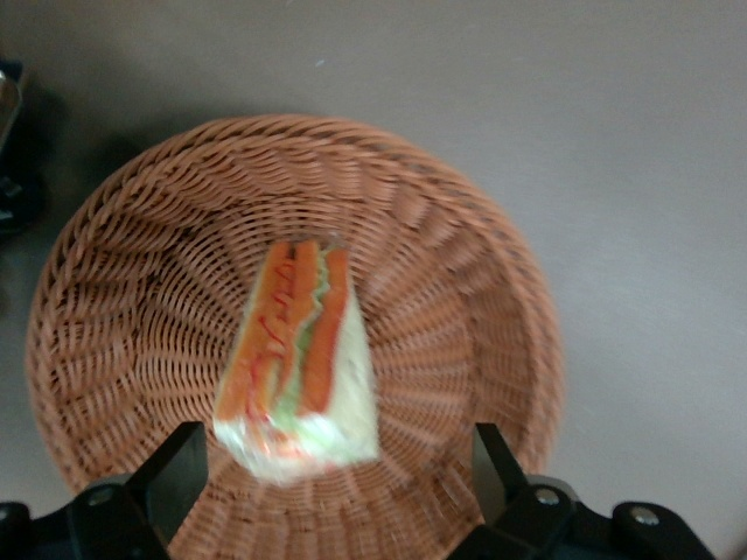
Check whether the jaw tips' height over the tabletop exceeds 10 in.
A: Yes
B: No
B
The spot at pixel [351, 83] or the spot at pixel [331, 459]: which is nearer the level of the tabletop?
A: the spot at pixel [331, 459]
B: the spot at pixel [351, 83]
B
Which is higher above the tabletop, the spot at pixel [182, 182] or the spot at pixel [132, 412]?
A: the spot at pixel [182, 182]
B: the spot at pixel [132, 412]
A
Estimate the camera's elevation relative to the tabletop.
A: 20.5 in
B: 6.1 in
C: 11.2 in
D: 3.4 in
C
